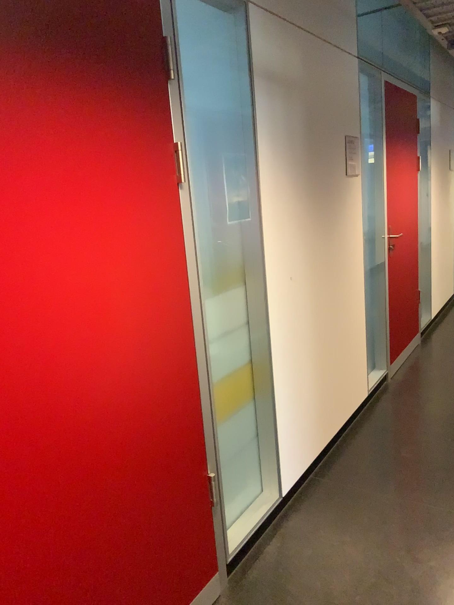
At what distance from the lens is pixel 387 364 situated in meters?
3.91

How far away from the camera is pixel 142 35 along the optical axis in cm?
142

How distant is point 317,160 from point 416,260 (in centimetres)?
225

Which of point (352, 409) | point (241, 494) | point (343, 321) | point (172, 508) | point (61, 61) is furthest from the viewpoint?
point (352, 409)

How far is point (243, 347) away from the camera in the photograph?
84.6 inches

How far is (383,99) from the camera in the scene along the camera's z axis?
344cm

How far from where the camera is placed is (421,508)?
2.25m

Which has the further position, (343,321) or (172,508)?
(343,321)

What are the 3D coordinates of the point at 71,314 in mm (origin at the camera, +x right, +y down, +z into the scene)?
(-387, 46, 1255)

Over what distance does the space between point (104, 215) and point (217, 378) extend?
0.92 meters

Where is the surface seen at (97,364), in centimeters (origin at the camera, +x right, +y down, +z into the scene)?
(-34, 18, 133)

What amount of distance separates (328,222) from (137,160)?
1.46 metres

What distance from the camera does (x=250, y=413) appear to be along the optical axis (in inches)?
86.5

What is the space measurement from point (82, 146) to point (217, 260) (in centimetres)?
87

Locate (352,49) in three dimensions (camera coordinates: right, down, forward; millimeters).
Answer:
(716, -1395, 2848)

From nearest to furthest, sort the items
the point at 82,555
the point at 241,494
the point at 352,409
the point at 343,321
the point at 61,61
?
the point at 61,61 < the point at 82,555 < the point at 241,494 < the point at 343,321 < the point at 352,409

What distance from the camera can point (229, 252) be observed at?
2104 mm

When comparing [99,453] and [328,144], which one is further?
[328,144]

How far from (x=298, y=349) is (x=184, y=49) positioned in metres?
1.37

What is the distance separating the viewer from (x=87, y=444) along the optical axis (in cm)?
131

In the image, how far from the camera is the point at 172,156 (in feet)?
5.08

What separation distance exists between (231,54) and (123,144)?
828 mm

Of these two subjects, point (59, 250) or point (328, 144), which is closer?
point (59, 250)
